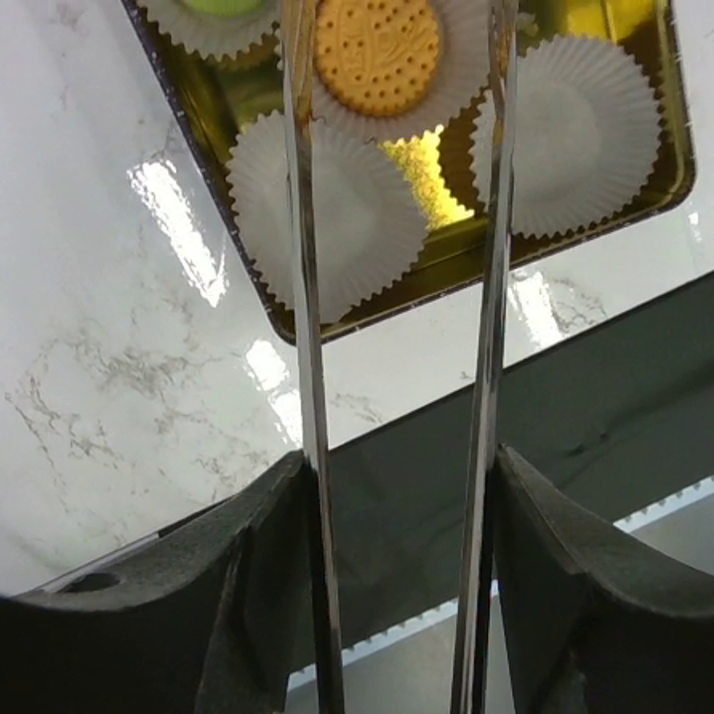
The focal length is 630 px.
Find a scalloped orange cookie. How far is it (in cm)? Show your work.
Location: (380, 47)
Endpoints: (316, 58), (437, 58)
Size in pixels = 437 - 316 = 121 px
True size ~ 4.6 cm
Depth = focal length * true size / size in pixels = 630 * 4.6 / 121 = 24.0 cm
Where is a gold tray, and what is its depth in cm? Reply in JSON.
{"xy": [215, 96], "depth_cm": 24.0}
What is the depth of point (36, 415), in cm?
28.2
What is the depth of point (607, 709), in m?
0.06
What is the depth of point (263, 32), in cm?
21.3
